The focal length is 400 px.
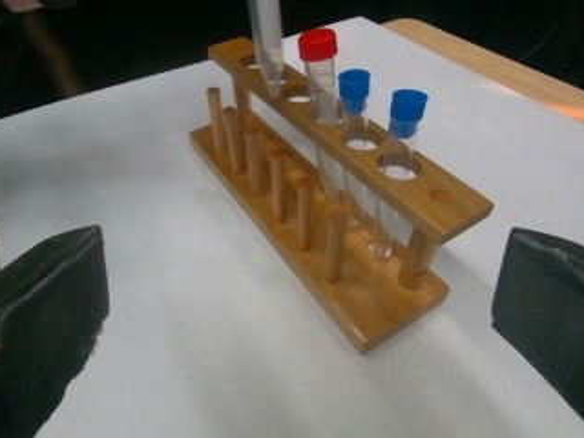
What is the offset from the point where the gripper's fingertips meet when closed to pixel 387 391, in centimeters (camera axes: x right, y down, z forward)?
(5.2, 8.7, 10.5)

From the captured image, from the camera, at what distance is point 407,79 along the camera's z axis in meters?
0.451

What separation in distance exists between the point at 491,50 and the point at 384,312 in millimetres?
1522

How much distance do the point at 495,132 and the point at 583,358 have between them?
35.6cm

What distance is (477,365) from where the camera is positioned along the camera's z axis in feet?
0.752

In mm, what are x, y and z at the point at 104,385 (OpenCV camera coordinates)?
(-106, 94, 215)

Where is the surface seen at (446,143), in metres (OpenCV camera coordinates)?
(0.138, -0.069, 0.371)

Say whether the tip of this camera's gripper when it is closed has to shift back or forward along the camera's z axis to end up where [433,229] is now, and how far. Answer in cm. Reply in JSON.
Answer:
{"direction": "forward", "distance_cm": 7.3}

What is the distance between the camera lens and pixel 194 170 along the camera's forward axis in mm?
344

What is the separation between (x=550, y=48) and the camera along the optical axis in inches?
54.08

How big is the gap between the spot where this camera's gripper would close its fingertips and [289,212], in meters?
0.176

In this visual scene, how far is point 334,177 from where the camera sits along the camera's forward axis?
0.923 feet

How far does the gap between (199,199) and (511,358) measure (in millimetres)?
236

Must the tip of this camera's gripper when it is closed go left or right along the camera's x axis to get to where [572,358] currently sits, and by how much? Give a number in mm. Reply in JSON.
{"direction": "right", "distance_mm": 50}

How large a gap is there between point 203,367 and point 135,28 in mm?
1092

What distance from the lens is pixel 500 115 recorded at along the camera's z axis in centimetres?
40.1

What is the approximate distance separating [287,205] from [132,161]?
15.9 centimetres

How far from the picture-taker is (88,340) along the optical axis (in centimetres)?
7.8

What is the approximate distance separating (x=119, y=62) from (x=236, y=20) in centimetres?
36.4

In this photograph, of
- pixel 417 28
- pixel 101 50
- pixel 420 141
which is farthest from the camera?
pixel 101 50

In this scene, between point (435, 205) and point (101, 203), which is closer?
point (435, 205)

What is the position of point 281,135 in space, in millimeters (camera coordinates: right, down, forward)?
(-10, -79, 379)

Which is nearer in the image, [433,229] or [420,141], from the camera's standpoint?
[433,229]

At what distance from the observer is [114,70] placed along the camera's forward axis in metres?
1.104

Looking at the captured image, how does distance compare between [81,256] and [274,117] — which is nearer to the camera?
[81,256]

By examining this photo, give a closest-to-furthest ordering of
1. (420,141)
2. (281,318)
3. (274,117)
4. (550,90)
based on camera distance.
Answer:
(281,318), (420,141), (274,117), (550,90)

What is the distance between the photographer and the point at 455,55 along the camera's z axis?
534mm
